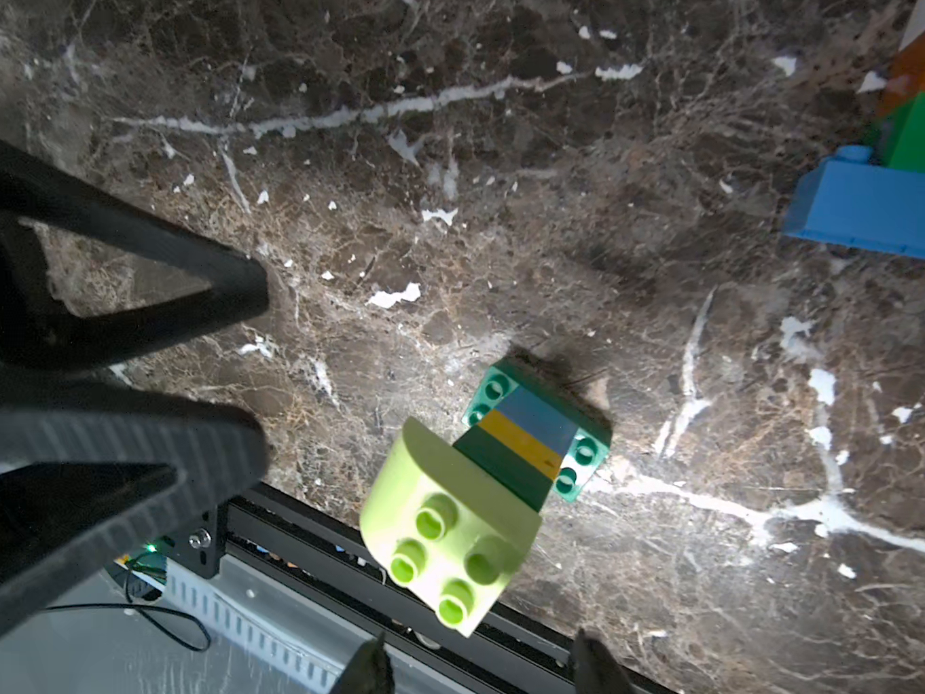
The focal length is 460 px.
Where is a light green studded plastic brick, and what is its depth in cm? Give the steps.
Location: (448, 530)
Edges: (375, 480), (509, 581)
Size in the image = √((509 − 375)² + (581 − 480)²) = 168 px
Physical size ≈ 4.5 cm
Depth = focal length × physical size ÷ size in the image = 460 × 4.5 ÷ 168 = 12.3 cm
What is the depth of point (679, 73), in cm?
17.6
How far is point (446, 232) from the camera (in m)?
0.221
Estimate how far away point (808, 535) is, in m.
0.197
